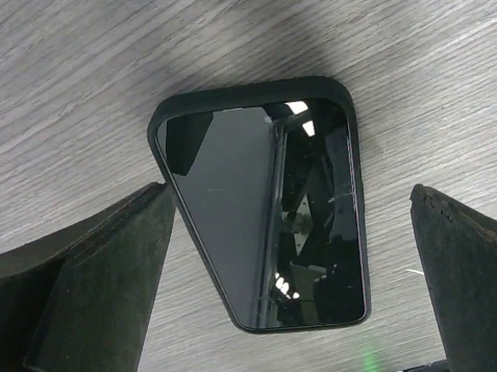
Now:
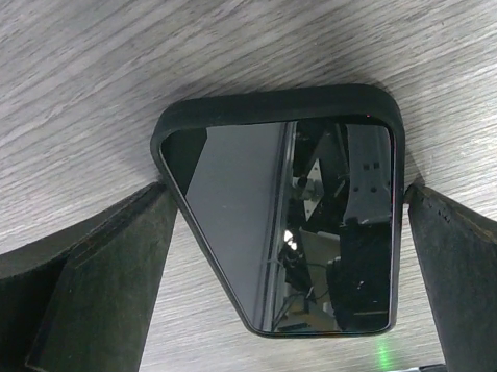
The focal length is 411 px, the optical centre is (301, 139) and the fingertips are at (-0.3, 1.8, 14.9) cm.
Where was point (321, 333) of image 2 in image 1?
[304, 327]
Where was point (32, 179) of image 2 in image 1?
[42, 176]
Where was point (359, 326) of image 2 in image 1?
[339, 318]
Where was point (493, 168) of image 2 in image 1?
[437, 150]
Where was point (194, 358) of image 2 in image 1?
[185, 370]
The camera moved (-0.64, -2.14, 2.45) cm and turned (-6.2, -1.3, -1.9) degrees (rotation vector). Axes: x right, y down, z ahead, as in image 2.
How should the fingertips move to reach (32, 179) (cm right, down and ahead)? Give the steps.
Match in image 1: (42, 176)
Lens distortion: small
Corrected for the turn = (42, 176) rotated by (6.2, 1.3, 1.9) degrees = (55, 123)
Parallax in y = 123 - 179 = -56 px
Pixels from centre = 123 - 139 = -16 px
Depth = (focal length * move down - pixels from centre * move ahead) / parallax = (411 * (-2.14) - (-16) * 2.45) / (-56) = (-879.54 - (-39.2)) / (-56) = -840.34 / (-56) = 15.0 cm
Right of the camera = (x - centre x) * depth / focal length = (32 - 301) * 15.0 / 411 = -9.8 cm
Down from the camera = (y - centre y) * depth / focal length = (179 - 139) * 15.0 / 411 = 1.5 cm
From the fingertips = (right, down, depth) - fingertips = (-9.8, 1.5, 15.0) - (-0.3, 1.8, 14.9) = (-9.5, -0.3, 0.1) cm
Would closing now pinch that exact spot? no
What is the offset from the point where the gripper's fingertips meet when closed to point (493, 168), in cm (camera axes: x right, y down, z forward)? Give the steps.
Match in image 1: (437, 150)
Lens distortion: small
Corrected for the turn = (437, 150) rotated by (6.2, 1.3, 1.9) degrees = (448, 110)
Parallax in y = 110 - 168 = -58 px
Pixels from centre = 110 - 139 = -29 px
Depth = (focal length * move down - pixels from centre * move ahead) / parallax = (411 * (-2.14) - (-29) * 2.45) / (-58) = (-879.54 - (-71.05)) / (-58) = -808.49 / (-58) = 13.9 cm
Right of the camera = (x - centre x) * depth / focal length = (493 - 301) * 13.9 / 411 = 6.5 cm
Down from the camera = (y - centre y) * depth / focal length = (168 - 139) * 13.9 / 411 = 1.0 cm
From the fingertips = (right, down, depth) - fingertips = (6.5, 1.0, 13.9) - (-0.3, 1.8, 14.9) = (6.8, -0.8, -1.0) cm
Would closing now pinch that exact spot? no
